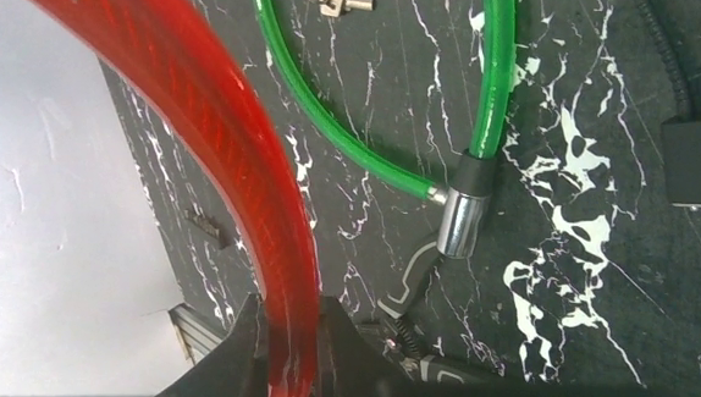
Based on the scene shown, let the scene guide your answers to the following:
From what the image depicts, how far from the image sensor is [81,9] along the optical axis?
67 millimetres

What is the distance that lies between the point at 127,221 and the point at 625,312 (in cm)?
69.6

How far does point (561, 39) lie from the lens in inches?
9.34

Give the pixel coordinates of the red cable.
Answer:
(191, 87)

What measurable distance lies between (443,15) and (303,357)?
211 mm

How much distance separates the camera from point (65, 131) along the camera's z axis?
699mm

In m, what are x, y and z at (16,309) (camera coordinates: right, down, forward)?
(-0.462, 0.152, 0.682)

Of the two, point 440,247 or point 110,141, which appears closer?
point 440,247

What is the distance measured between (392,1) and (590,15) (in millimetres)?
106

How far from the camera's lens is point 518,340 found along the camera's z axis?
31.6 cm

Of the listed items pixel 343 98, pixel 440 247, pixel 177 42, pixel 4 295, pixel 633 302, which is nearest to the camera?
pixel 177 42

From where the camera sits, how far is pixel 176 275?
76.1 cm

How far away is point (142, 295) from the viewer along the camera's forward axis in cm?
80.5

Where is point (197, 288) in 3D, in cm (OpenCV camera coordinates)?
(-21.4, 12.5, 71.4)

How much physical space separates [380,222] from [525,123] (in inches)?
5.29

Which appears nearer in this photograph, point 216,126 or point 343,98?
point 216,126

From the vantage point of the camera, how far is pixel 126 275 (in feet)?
2.567

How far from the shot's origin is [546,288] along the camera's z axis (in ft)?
0.947
